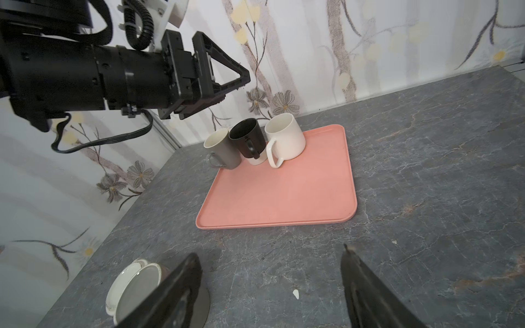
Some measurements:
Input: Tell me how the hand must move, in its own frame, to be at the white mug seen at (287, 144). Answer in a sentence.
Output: The gripper should go 4.8 cm right, 8.9 cm down and 35.7 cm forward.
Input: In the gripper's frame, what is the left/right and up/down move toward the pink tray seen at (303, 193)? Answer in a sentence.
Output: You'd move 7.7 cm right and 15.5 cm down.
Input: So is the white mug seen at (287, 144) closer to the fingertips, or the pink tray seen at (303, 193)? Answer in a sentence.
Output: Pretty sure it's the pink tray.
